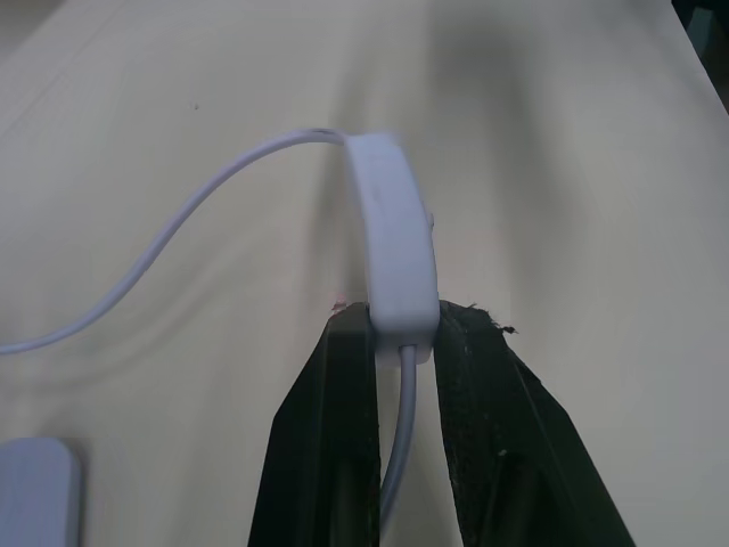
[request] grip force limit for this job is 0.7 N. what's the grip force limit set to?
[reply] the grip force limit is 0.7 N.
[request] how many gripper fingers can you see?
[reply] two fingers
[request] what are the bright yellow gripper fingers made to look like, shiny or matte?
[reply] they're black, not yellow
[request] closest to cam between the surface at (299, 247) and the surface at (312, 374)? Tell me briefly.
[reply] Should be the surface at (312, 374).
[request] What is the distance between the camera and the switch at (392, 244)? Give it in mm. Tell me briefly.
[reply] I'd estimate 88 mm.
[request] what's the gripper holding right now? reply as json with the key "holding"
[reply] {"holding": "a small white box with a cord"}
